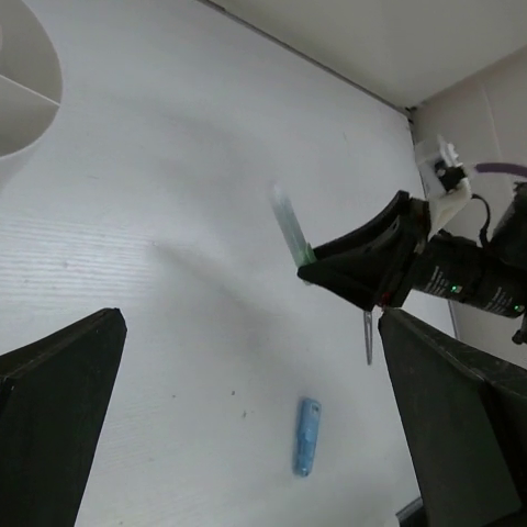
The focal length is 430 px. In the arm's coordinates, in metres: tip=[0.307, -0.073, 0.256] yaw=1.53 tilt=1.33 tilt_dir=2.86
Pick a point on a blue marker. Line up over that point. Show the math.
Blue marker: pixel (311, 408)
Where the gripper would land: (34, 374)
Gap right in the picture ≈ 0.304 m
Gap up in the picture ≈ -0.021 m
Picture right, in the arm's axes = (cos(yaw), sin(yaw)) = (cos(1.53), sin(1.53)) = (0.041, 0.999)
Picture up, in the arm's axes = (-sin(yaw), cos(yaw)) = (-0.999, 0.041)
Move = gap right * picture right + gap up * picture up = 0.304 * (0.041, 0.999) + (-0.021) * (-0.999, 0.041) = (0.033, 0.303) m
Goal = tip + move = (0.307, -0.073) + (0.033, 0.303) = (0.340, 0.230) m
Distance to move = sqrt(0.033^2 + 0.303^2) = 0.305 m
Lined up to begin with (within 0.02 m)? 0.305 >= 0.02, so no
